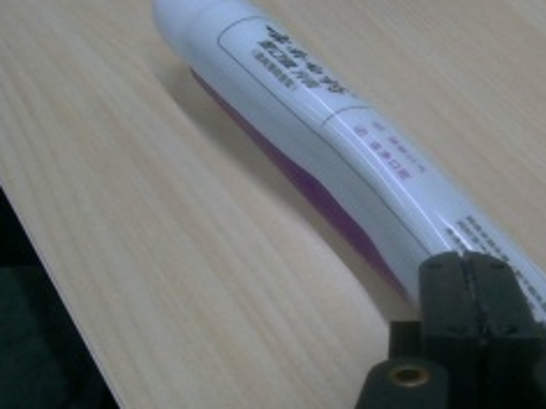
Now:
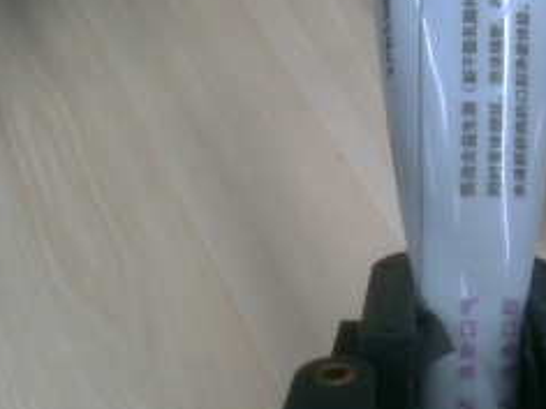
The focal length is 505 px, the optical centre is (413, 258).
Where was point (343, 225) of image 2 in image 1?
out of view
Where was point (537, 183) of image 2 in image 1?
moved
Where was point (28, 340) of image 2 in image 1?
[17, 30]
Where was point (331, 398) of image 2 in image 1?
on the gripper
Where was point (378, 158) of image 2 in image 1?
out of view
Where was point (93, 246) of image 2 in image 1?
out of view
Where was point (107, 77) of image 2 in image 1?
out of view
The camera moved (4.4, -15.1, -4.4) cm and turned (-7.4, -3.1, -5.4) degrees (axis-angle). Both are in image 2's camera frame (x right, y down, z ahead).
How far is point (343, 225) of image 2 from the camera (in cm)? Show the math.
Same point in image 1: out of view, so can't triangulate
Depth by eye ≈ 24.6 cm
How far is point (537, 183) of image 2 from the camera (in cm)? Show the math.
Same point in image 1: it moved, so can't triangulate
Depth by eye ≈ 8.1 cm
